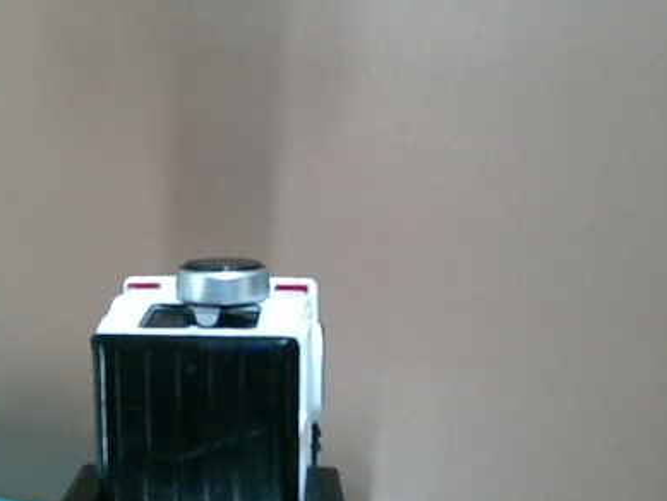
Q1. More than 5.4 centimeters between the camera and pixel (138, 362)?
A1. yes

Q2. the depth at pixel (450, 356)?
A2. Depth: 28.6 centimeters.

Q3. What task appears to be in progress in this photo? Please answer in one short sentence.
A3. The gripper appears to be grasping or holding a toy vehicle.

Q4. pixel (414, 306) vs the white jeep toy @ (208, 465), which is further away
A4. Pixel (414, 306) is further away.

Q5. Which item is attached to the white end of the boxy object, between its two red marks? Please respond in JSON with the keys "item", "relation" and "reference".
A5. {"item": "round silver and black piece", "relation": "between", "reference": "two red marks"}

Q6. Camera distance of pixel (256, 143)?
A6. I'd say 27.4 centimeters.

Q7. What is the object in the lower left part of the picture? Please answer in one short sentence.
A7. It appears to be a white toy jeep with a black roof.

